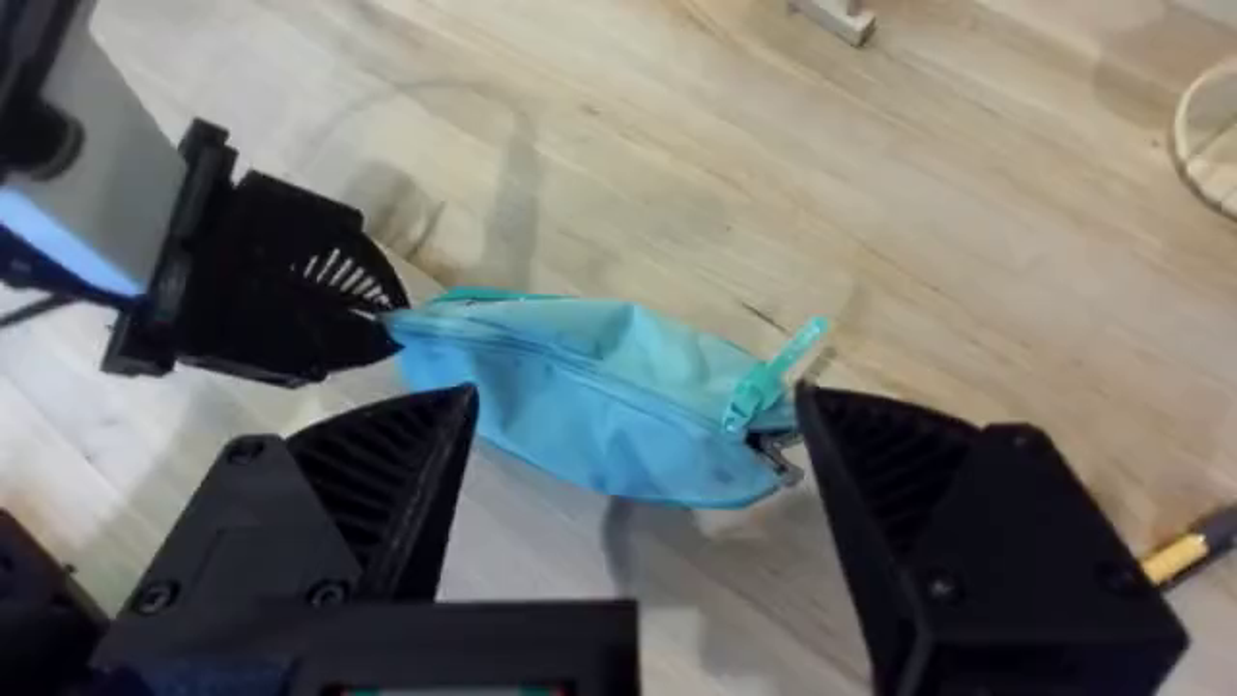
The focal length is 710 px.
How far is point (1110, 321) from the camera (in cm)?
36.8
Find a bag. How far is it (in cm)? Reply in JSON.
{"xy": [578, 387], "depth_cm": 35.0}
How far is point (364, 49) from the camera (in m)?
0.502
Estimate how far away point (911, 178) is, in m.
0.405
